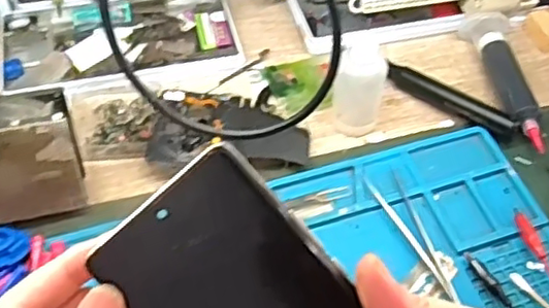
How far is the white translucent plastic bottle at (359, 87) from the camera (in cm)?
45.5
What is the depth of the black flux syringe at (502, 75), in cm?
51.1
